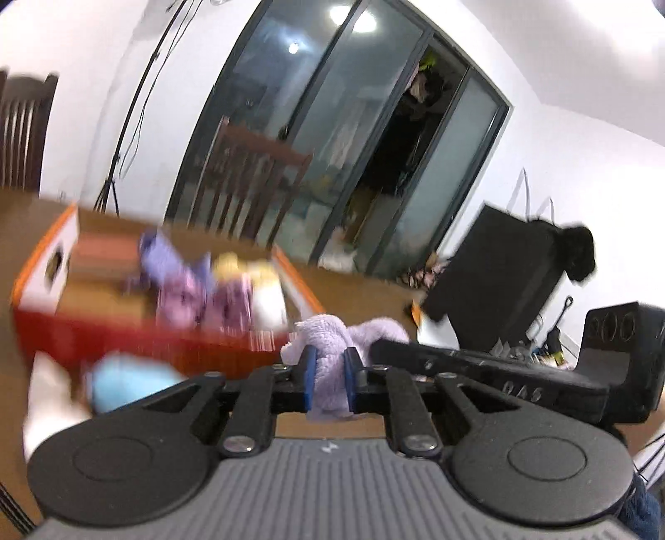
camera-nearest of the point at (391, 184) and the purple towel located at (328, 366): purple towel located at (328, 366)
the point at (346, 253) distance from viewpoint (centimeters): 304
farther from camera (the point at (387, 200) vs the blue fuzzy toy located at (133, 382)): point at (387, 200)
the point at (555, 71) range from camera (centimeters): 168
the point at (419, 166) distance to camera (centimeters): 234
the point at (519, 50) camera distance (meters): 1.76
